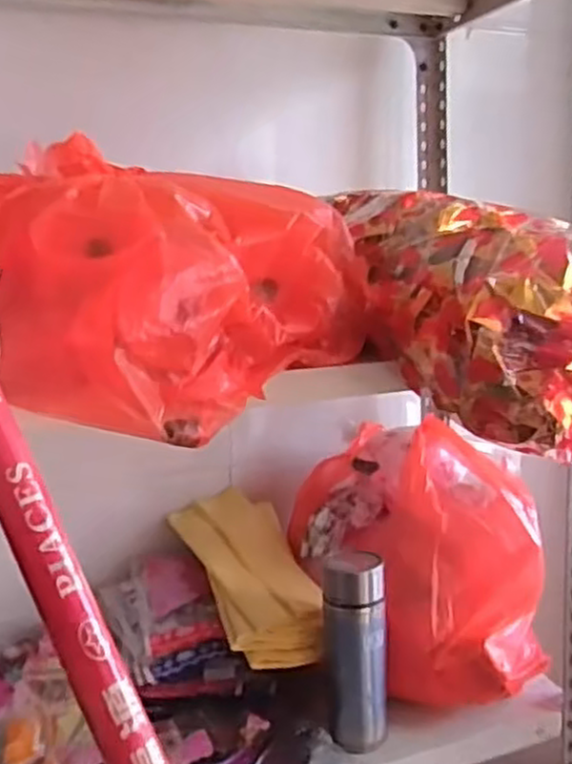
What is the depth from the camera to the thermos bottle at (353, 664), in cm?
79.6
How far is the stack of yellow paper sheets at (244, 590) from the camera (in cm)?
90.7
